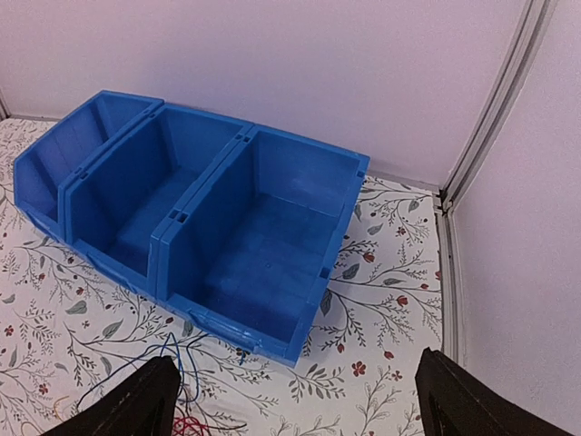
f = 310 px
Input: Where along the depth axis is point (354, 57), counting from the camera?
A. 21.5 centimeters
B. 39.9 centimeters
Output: B
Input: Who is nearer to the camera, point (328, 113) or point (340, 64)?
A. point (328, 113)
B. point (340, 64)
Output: B
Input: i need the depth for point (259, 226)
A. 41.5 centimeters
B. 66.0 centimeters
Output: A
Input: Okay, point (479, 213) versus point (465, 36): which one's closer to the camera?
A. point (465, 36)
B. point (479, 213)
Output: A
